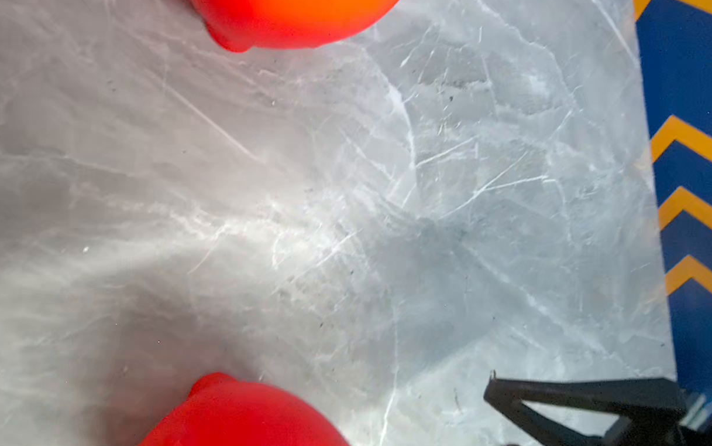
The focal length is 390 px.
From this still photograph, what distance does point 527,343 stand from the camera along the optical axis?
13.53 inches

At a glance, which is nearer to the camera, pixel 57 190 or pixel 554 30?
pixel 57 190

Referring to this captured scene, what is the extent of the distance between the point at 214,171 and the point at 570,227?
0.34 meters

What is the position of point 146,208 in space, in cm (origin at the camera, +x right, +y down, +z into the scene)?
(-9.7, -0.6, 17.1)

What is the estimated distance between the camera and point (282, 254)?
0.21m

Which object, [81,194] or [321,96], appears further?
[321,96]

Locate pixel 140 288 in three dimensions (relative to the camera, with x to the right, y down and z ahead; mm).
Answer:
(-99, 28, 167)

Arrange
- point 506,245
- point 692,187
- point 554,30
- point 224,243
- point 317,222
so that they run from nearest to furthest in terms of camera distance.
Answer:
point 224,243 → point 317,222 → point 506,245 → point 554,30 → point 692,187

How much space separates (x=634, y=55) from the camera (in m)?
0.48

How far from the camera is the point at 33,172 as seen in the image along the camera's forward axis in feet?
0.48

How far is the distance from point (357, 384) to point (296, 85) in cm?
16.9

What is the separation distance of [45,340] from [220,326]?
7.3 centimetres

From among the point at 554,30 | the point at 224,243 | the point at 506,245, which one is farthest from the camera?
the point at 554,30

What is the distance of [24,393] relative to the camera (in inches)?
5.47

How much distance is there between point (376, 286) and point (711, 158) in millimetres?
495

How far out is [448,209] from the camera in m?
0.29

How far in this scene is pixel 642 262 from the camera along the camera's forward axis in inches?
18.76

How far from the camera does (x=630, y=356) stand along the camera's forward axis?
45.3cm

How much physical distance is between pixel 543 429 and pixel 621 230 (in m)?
0.30

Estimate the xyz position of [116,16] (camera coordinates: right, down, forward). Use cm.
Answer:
(-10.8, -8.6, 16.9)

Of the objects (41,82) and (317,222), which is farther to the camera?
(317,222)

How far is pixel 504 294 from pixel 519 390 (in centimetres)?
12.5

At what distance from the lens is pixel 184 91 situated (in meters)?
0.18
